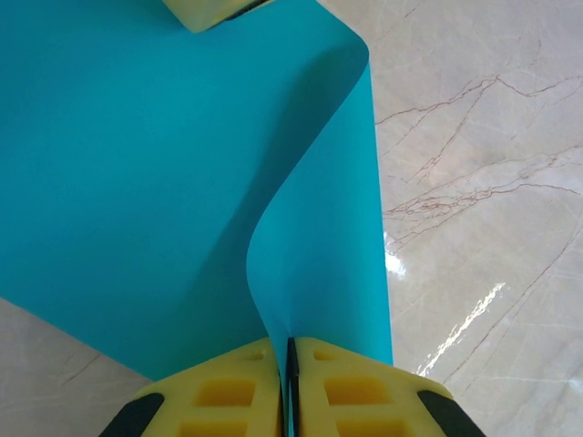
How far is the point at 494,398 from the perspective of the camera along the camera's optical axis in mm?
125

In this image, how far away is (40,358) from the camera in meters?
0.077

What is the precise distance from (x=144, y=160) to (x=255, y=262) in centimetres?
3.5

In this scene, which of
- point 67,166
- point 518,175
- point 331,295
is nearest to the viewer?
point 67,166

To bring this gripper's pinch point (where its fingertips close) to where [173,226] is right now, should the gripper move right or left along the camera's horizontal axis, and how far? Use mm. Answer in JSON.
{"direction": "left", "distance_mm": 27}

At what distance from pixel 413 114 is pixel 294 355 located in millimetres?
76

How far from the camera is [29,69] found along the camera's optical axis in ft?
0.234

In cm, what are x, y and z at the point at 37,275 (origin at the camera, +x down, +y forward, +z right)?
(1.2, 7.4, -5.2)

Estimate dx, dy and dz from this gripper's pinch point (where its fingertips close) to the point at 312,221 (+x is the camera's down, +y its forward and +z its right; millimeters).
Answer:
(-35, 1, 6)

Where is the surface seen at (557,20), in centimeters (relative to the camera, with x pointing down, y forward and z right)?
(-7.0, 12.4, 9.5)

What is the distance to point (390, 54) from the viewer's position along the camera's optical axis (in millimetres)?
102

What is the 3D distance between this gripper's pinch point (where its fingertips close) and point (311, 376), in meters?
0.026

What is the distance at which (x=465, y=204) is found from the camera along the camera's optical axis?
11.5 cm

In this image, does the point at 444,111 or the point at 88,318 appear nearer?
the point at 88,318

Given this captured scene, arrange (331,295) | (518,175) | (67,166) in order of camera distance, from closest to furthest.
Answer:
(67,166) → (331,295) → (518,175)

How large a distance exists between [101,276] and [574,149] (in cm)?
16.2

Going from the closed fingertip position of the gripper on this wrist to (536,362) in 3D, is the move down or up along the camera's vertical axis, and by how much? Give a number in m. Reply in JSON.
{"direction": "down", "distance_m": 0.018}

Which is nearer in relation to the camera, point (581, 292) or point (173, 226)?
point (173, 226)

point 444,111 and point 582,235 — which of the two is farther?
point 582,235

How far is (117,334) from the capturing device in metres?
0.080

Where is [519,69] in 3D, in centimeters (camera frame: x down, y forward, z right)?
(-5.1, 12.0, 7.9)

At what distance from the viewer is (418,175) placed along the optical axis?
0.354 feet

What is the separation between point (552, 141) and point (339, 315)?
102 mm

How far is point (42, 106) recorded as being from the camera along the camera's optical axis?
0.072 meters

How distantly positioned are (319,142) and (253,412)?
0.211ft

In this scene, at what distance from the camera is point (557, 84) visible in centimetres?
12.6

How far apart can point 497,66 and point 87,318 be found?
0.140m
